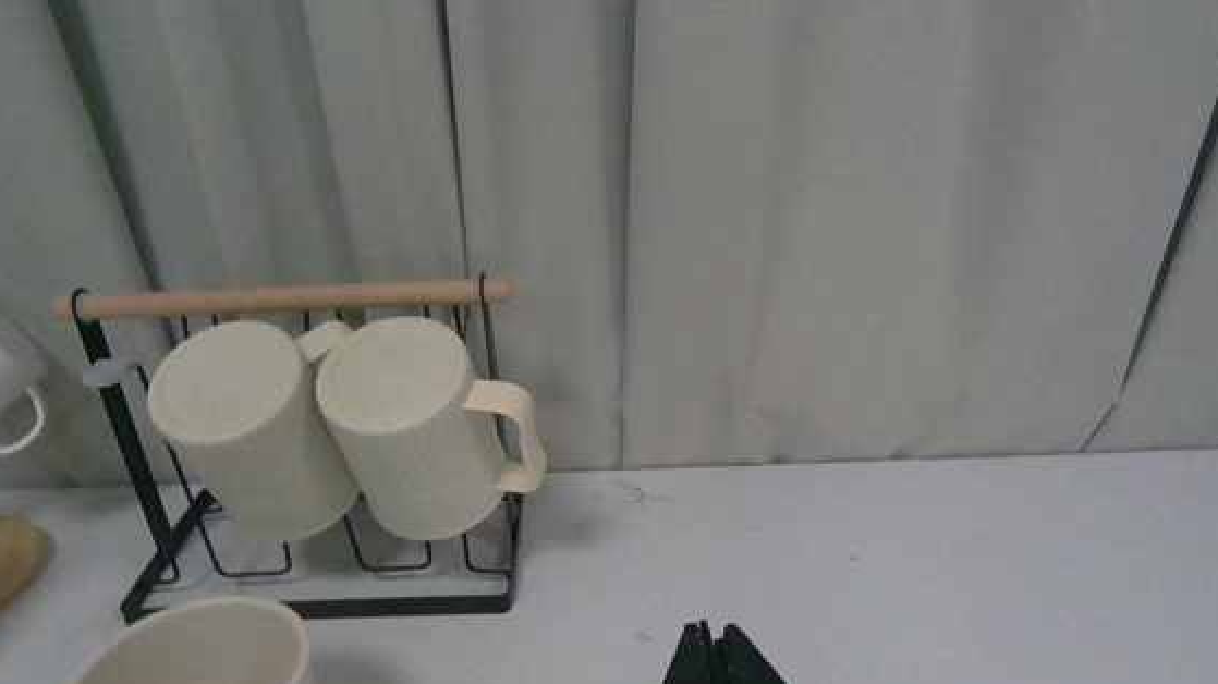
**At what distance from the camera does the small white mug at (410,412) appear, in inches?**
roughly 16 inches

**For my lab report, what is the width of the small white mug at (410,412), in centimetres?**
roughly 9 centimetres

